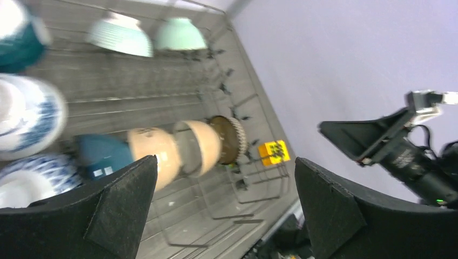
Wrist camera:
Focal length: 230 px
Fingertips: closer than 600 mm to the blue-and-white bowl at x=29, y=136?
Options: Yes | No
Yes

